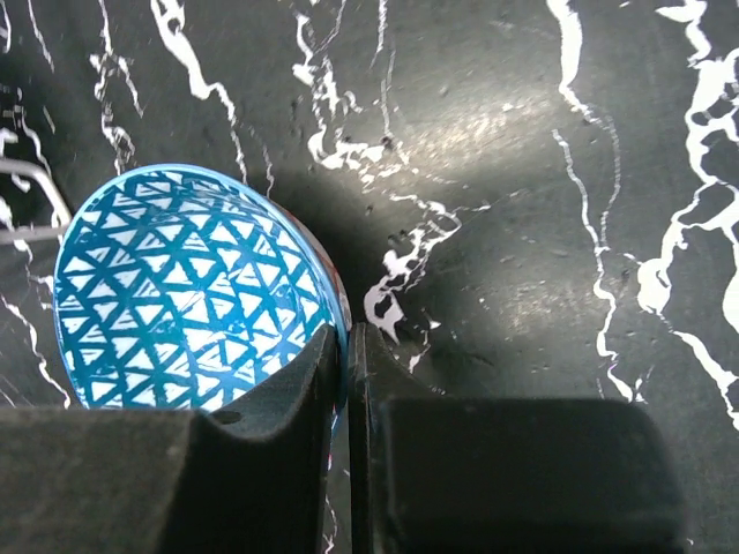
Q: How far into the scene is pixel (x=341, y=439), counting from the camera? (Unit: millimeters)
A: 211 mm
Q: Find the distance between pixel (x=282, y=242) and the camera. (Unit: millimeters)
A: 177 mm
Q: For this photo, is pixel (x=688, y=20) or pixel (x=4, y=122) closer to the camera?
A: pixel (x=688, y=20)
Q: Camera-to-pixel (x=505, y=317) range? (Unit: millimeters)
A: 186 mm
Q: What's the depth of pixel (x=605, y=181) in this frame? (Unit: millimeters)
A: 168 mm
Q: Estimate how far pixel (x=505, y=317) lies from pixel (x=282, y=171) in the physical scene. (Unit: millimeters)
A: 111 mm
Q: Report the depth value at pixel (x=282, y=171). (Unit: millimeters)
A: 193 mm
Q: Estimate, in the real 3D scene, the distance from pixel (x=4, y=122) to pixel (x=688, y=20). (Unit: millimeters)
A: 292 mm
